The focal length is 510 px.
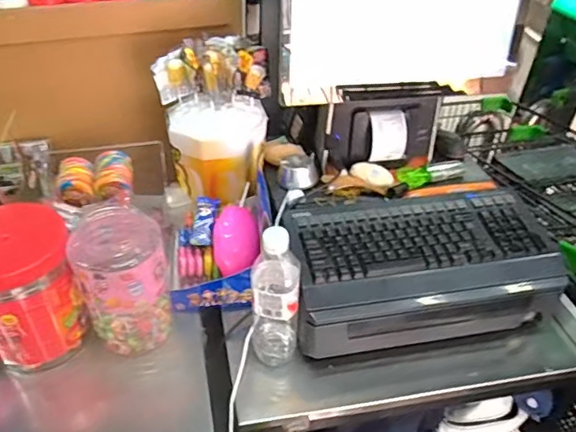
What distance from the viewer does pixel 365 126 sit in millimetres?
858

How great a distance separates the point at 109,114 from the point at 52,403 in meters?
0.51

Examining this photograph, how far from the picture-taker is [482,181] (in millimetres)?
907

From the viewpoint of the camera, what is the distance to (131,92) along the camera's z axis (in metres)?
0.92

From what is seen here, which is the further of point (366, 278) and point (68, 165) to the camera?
point (68, 165)

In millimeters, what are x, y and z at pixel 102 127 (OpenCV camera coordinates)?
(-348, -167, 936)

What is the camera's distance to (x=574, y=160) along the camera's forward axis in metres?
1.21

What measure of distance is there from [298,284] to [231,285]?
172 mm

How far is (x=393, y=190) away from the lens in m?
0.86

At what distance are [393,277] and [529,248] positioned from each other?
0.728 feet

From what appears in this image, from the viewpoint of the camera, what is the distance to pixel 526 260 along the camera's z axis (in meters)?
0.78

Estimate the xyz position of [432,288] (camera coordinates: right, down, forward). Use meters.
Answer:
(0.214, 0.108, 0.760)

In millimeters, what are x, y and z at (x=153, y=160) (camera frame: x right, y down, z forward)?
(-276, -114, 1023)

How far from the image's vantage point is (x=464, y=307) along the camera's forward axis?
783 mm

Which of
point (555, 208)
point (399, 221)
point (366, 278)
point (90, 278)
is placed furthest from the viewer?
point (555, 208)

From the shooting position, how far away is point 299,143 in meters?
0.98

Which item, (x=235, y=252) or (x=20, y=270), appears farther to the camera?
(x=235, y=252)

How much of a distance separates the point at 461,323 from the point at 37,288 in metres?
0.63

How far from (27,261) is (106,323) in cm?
14.3

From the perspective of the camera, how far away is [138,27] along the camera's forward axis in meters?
0.85

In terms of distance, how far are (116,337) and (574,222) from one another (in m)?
0.90

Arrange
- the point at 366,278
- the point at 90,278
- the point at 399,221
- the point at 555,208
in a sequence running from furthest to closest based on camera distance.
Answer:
the point at 555,208 > the point at 399,221 > the point at 366,278 > the point at 90,278

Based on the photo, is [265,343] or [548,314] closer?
[265,343]
